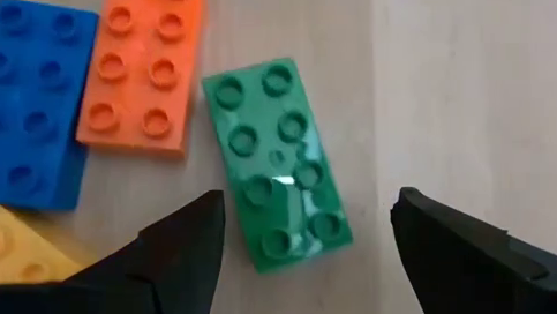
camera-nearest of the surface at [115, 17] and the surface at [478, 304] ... The surface at [478, 304].
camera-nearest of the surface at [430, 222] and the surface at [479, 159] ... The surface at [430, 222].
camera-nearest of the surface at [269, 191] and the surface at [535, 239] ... The surface at [269, 191].
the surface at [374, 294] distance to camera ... 134 mm.
